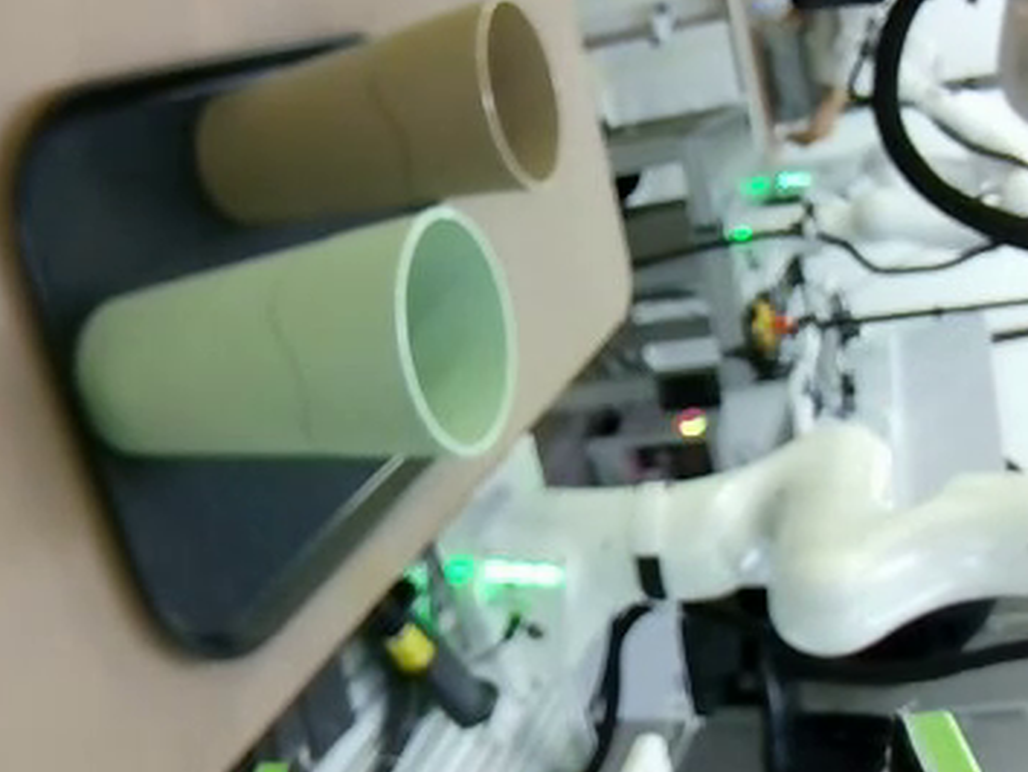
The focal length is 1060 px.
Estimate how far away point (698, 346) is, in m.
2.575
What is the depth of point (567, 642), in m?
1.040
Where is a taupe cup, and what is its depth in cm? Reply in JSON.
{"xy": [434, 111], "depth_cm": 41.4}
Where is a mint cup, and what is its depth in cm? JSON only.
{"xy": [355, 343], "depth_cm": 33.2}
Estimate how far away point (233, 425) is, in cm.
37.2
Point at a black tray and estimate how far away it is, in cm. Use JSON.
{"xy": [225, 538], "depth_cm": 47.5}
